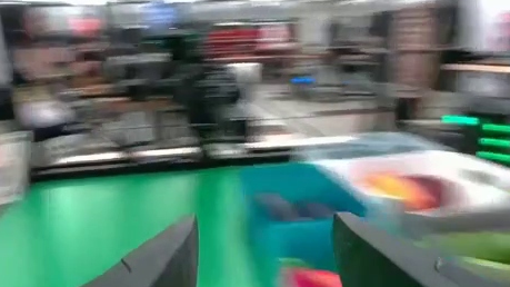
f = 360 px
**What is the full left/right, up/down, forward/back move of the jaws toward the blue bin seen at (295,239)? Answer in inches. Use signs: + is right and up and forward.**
(2.4, -5.6, 9.1)

